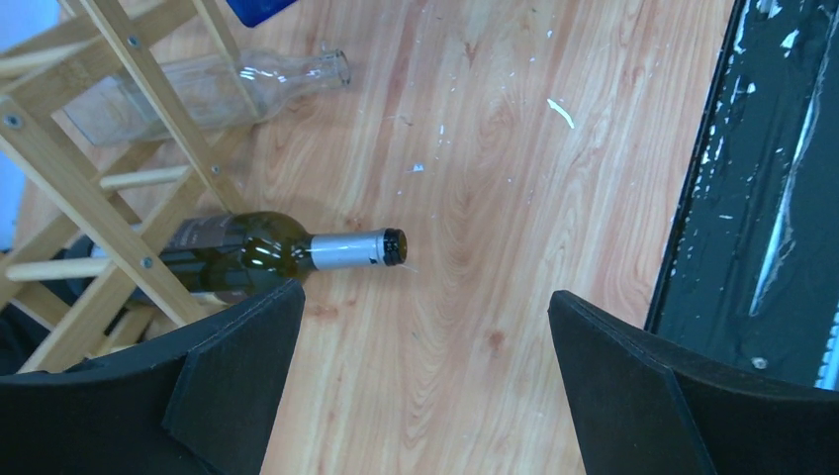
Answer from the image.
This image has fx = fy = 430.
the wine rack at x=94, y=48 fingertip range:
28 centimetres
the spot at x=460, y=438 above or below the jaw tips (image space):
below
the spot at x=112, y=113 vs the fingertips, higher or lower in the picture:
higher
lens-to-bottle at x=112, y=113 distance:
39 centimetres
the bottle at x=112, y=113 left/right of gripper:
left
